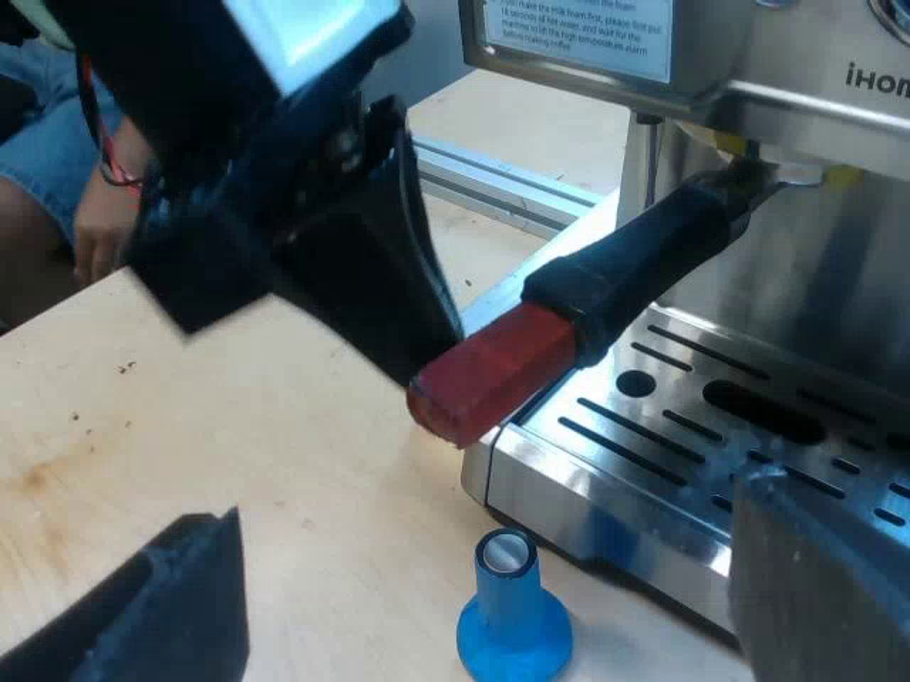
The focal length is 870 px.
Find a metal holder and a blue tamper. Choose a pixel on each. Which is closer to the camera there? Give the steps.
Metal holder: at (754, 178), depth ≈ 28.8 cm
Blue tamper: at (509, 611), depth ≈ 34.7 cm
Depths: 28.8 < 34.7
Answer: metal holder
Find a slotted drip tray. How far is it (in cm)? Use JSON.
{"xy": [683, 441], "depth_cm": 39.0}
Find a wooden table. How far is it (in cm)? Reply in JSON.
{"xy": [256, 425], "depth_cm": 50.6}
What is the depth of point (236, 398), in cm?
52.6
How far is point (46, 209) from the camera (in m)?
1.007
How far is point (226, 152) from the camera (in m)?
0.178
